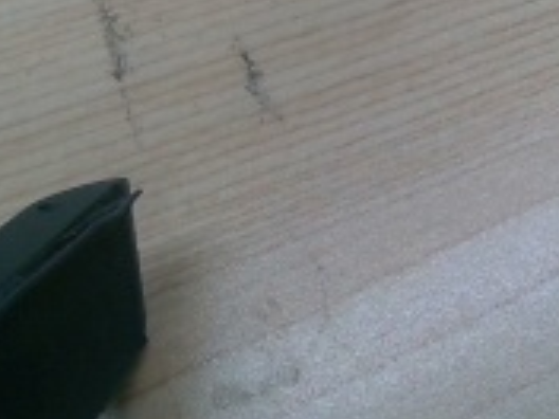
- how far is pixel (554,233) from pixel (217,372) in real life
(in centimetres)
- About 5.3 cm apart.
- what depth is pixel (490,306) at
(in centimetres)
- Roughly 9.7 cm from the viewpoint.
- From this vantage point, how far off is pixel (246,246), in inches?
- 4.2 in, roughly.
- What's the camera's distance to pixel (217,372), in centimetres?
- I'd say 10.0 cm.
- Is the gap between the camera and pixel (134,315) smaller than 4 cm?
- No
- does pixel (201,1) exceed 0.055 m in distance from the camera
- Yes
